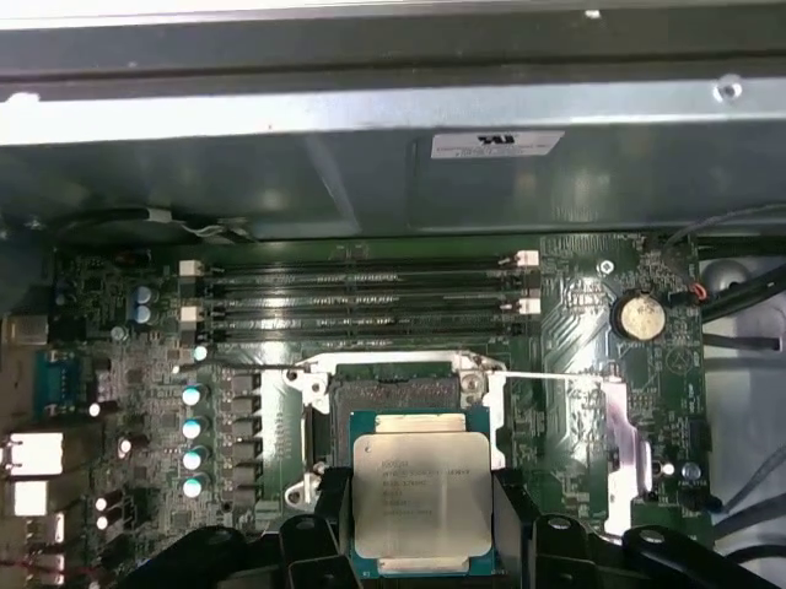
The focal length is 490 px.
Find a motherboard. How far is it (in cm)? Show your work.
Pixel: (219, 367)
Edges: (36, 416), (702, 381)
Span in pixels = sqrt((702 - 36)^2 + (416 - 381)^2) = 667 px
Physical span ≈ 30.2 cm
Depth = focal length * physical span / span in pixels = 490 * 30.2 / 667 = 22.2 cm
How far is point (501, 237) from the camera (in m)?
0.22
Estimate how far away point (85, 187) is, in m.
0.15
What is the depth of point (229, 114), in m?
0.08
